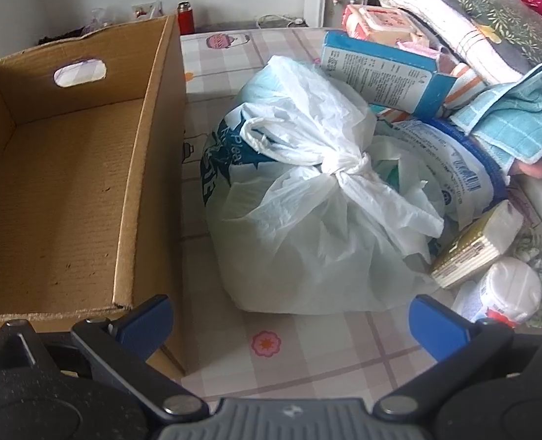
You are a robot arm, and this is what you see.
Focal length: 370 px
Q1. checking depth order, pixel <149, 263> or pixel <3, 253> nearer the camera? Format: JSON
A1. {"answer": "pixel <149, 263>"}

Q2. what is the distance from camera to pixel <150, 165> minus the distance to pixel <75, 347>
I need it in cm. Format: JSON
A2. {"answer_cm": 14.0}

Q3. What distance is pixel <21, 207> from the camera at? I need it in cm. Format: JSON
A3. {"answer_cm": 34.0}

Q4. Find the distance between pixel <265, 332> and the camera. I need it in cm. Format: JSON
A4. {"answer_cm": 26.0}

Q5. Are the camera and pixel <104, 0> separated by more than 60 centimeters? Format: JSON
A5. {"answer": true}

